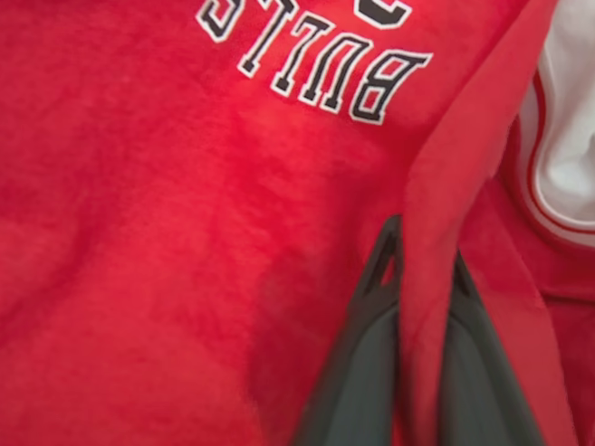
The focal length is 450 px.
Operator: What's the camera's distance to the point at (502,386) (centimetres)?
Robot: approx. 6.0 cm
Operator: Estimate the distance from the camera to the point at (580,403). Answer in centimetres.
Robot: approx. 10.3 cm
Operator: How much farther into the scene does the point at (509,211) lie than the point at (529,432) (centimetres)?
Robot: approx. 7.2 cm
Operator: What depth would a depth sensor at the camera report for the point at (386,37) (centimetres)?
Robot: approx. 11.2 cm
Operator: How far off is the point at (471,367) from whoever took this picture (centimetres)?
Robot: approx. 6.5 cm
